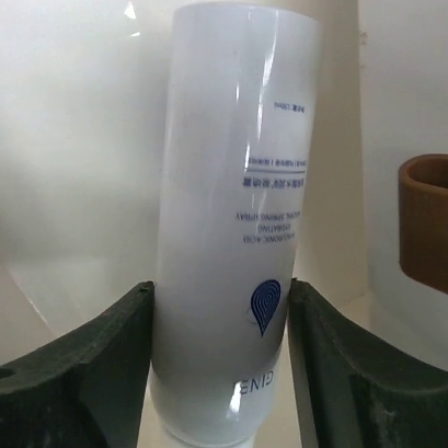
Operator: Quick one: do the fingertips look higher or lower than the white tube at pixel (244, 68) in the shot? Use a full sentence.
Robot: The fingertips are lower in the shot.
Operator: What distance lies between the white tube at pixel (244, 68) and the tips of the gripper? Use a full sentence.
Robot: The separation between the fingertips and the white tube at pixel (244, 68) measures 7.7 cm.
